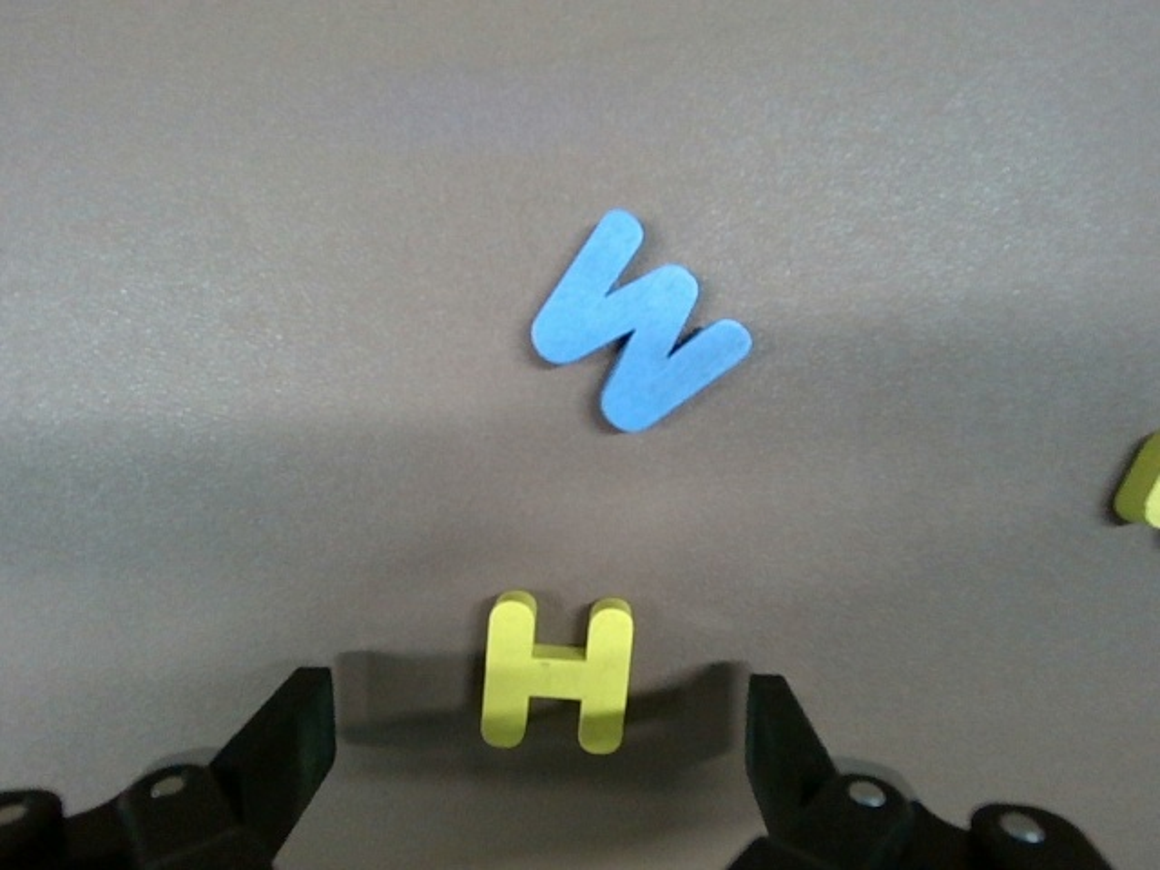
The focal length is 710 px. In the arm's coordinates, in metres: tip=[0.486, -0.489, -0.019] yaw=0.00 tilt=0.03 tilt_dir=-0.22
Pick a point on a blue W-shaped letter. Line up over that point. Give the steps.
Blue W-shaped letter: pixel (589, 312)
Going straight down, the gripper lands at: (541, 708)
Gap right in the picture ≈ 0.012 m
Gap up in the picture ≈ 0.089 m
Picture right, in the arm's axes = (cos(yaw), sin(yaw)) = (cos(0.00), sin(0.00)) = (1.000, 0.000)
Picture up, in the arm's axes = (-sin(yaw), cos(yaw)) = (0.000, 1.000)
Move = gap right × picture right + gap up × picture up = 0.012 × (1.000, 0.000) + 0.089 × (0.000, 1.000) = (0.012, 0.089) m
Goal = tip + move = (0.486, -0.489) + (0.012, 0.089) = (0.498, -0.400) m
Length of the move = √(0.012² + 0.089²) = 0.090 m
Lined up before moving (within 0.02 m)? 0.090 ≥ 0.02, so no
